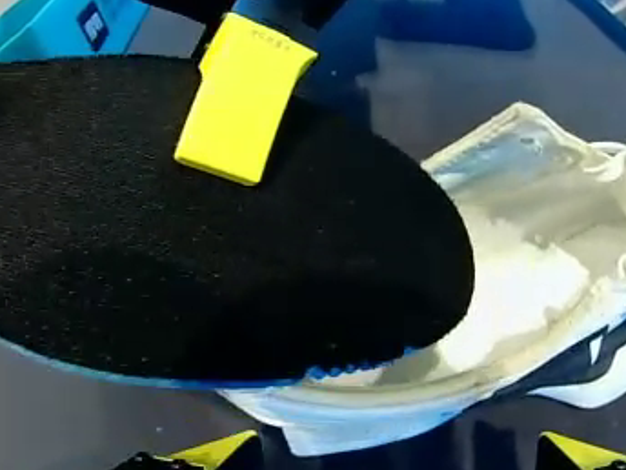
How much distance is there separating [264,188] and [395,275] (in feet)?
0.124

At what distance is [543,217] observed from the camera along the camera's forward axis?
15.1cm

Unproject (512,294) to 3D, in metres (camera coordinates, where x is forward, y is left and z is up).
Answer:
(0.170, -0.097, -0.028)

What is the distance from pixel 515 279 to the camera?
0.171m

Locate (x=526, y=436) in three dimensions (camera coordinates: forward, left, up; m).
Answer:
(0.151, -0.104, -0.100)

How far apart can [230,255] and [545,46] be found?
0.386 meters

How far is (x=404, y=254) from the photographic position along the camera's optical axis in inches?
3.77

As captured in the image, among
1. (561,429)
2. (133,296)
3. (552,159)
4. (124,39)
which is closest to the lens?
(133,296)

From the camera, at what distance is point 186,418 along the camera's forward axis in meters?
0.189

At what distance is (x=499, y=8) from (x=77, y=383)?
0.525 metres

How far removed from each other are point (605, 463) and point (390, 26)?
1.263 feet

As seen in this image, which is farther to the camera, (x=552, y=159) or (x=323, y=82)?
(x=323, y=82)

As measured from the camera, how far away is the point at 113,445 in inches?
7.37

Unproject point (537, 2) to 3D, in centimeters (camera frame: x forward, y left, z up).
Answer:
(35.7, -25.1, 30.6)

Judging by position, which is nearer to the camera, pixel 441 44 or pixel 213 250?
pixel 213 250

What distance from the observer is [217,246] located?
0.076 metres

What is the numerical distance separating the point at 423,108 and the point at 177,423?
26.6 centimetres

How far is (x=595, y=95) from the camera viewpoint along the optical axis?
262 mm

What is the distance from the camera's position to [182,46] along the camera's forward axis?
1.270 feet

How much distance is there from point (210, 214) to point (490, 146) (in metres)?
0.083

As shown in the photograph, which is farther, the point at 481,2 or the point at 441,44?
the point at 481,2

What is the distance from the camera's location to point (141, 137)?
0.261 feet

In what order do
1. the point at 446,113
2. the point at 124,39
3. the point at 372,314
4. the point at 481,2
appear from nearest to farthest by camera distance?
1. the point at 372,314
2. the point at 446,113
3. the point at 481,2
4. the point at 124,39
